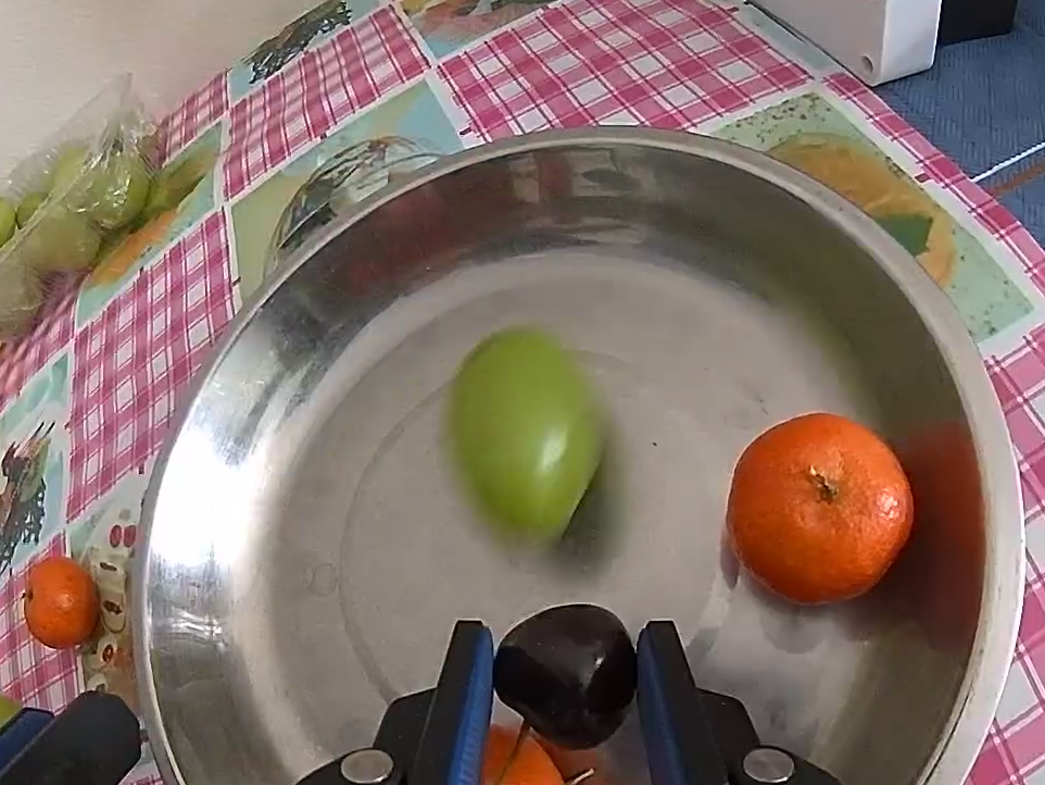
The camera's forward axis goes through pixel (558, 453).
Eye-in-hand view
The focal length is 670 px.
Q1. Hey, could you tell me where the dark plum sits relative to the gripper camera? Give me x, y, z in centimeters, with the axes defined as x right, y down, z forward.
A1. (0.2, 3.6, 11.2)

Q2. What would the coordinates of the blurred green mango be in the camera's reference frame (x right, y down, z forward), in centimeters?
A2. (-0.7, -0.4, 14.6)

